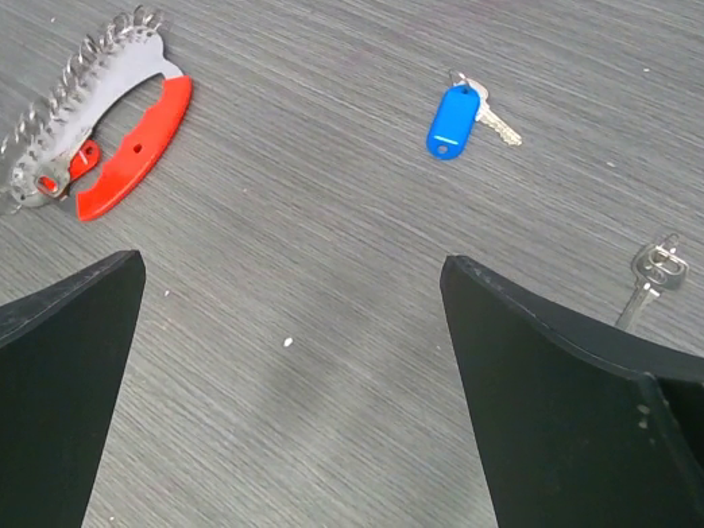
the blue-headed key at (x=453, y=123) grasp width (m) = 0.02
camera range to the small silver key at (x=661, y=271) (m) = 0.27
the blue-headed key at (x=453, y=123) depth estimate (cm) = 31
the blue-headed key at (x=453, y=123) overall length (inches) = 2
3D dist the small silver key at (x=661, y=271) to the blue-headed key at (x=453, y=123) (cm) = 13
